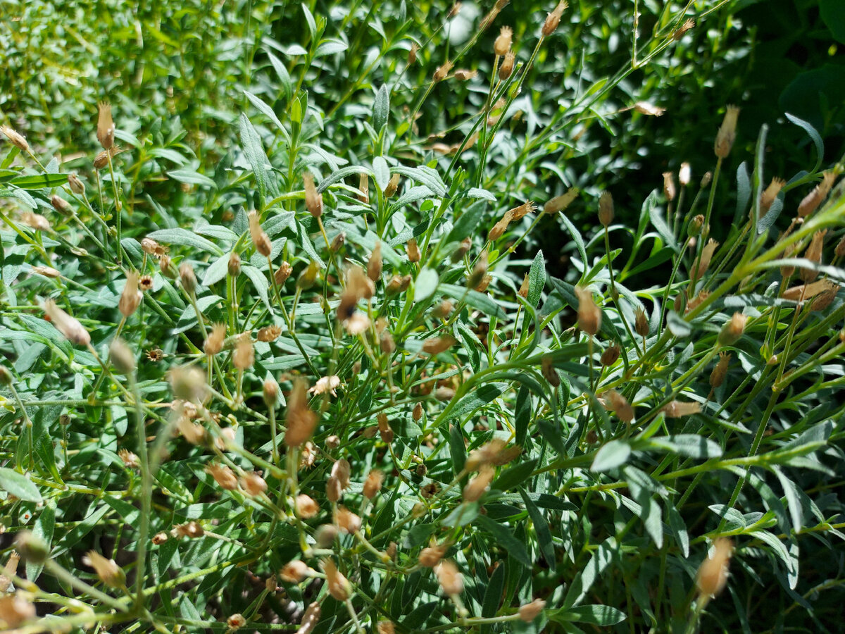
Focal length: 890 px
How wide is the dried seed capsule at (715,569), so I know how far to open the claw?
0.5cm.
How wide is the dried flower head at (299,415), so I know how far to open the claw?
0.5cm.
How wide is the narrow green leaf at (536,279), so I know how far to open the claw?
0.5cm.
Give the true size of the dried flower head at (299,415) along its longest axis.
1.2cm.
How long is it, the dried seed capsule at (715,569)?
1.1cm.
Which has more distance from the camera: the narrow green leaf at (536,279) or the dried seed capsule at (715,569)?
The narrow green leaf.
